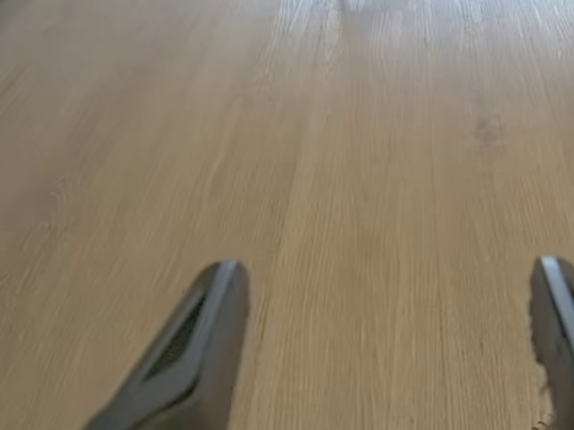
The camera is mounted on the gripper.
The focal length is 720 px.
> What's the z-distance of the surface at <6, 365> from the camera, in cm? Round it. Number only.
78
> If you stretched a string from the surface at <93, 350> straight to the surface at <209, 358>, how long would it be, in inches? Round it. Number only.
28
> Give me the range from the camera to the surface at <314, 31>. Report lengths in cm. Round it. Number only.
126
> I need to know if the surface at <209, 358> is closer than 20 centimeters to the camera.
yes
